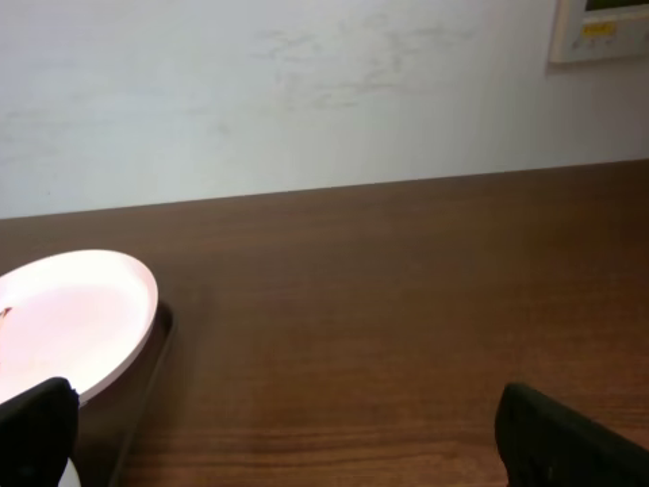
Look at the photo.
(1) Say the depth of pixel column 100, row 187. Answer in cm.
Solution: ~59.1cm
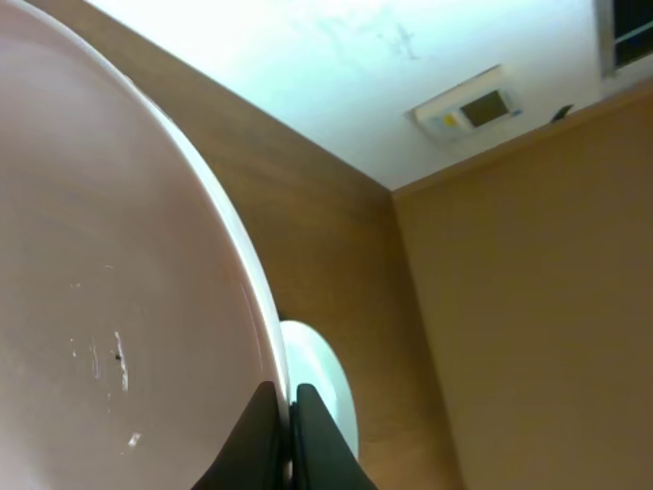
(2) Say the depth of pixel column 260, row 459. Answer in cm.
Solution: ~6.2cm
